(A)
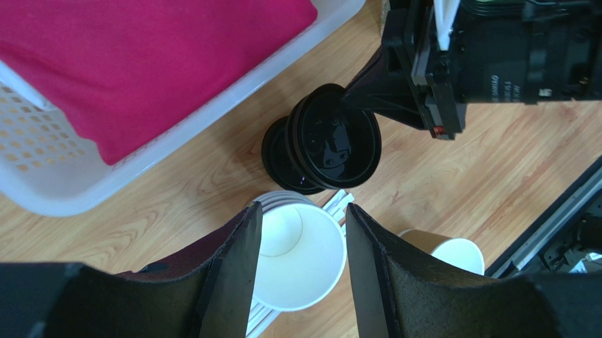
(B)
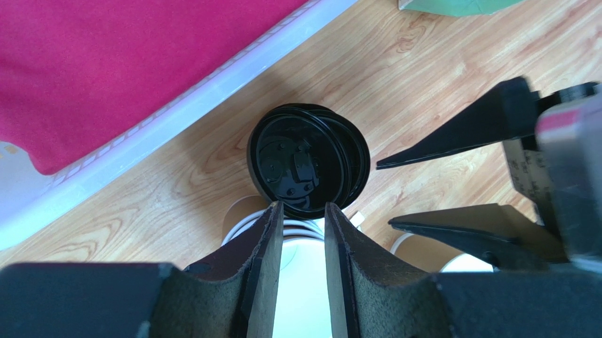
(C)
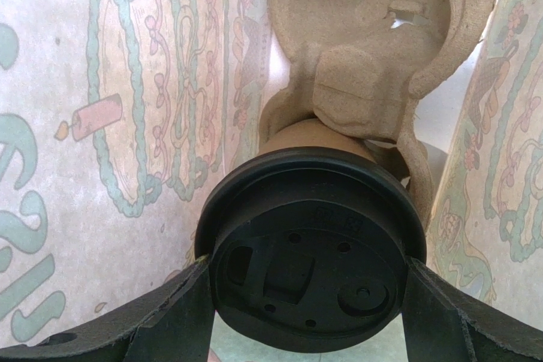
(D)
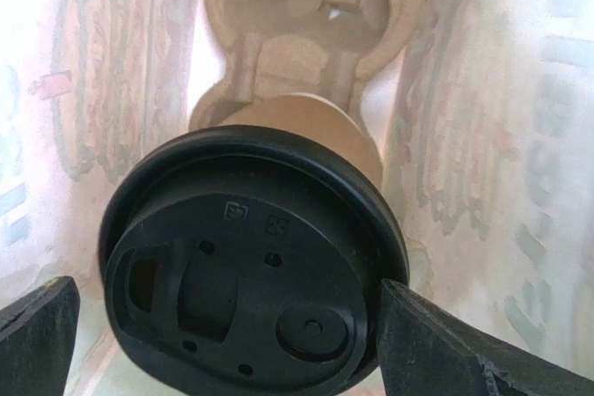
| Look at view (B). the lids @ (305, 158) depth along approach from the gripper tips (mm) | 90 |
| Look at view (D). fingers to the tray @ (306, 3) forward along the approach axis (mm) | 186 |
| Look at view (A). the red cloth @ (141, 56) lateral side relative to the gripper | left |
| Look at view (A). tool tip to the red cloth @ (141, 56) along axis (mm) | 152 |
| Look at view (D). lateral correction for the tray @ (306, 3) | right |
